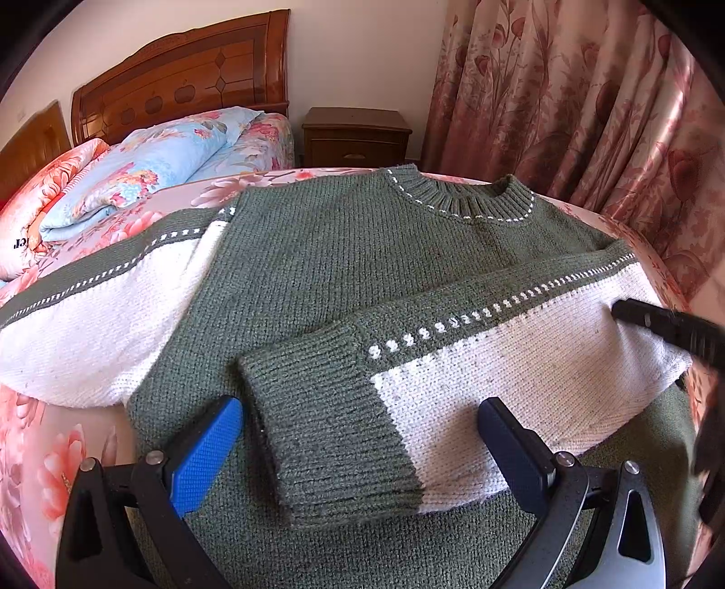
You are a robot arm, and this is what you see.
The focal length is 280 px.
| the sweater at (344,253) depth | 16 cm |
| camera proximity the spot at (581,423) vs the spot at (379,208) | the spot at (581,423) |
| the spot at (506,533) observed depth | 8 cm |
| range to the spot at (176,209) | 19 cm |
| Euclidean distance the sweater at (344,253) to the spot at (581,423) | 16 cm |
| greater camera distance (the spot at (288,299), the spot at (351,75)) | the spot at (351,75) |
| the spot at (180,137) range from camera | 56 cm |
